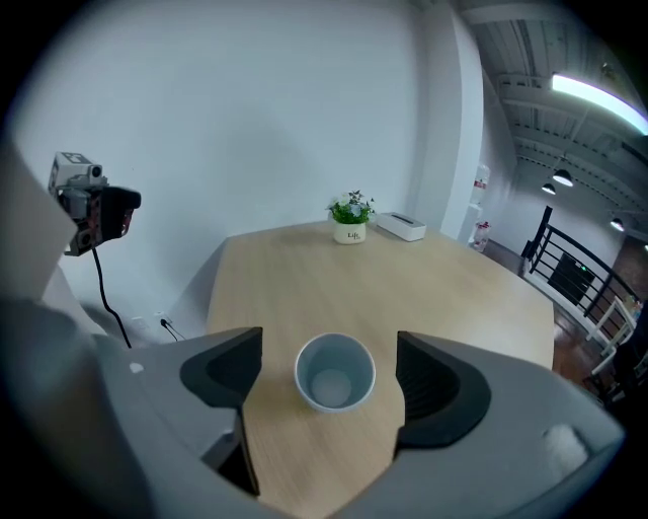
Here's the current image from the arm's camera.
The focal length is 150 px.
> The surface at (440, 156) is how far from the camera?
~788 millimeters.
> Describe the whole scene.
A wide-angle view looks over a gripper at a pale wooden table set against white walls, with a few small objects on it. A device with a black cable is on the left. On the right, the room opens up to a black railing, hanging lamps and a bright ceiling light.
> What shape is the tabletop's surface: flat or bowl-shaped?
The tabletop is flat.
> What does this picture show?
A gripper's two jaws reach over a light wooden table that holds an empty-looking cup, a small potted plant and a white box.
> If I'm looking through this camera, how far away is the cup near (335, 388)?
~174 millimeters.
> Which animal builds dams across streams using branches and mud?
The beaver
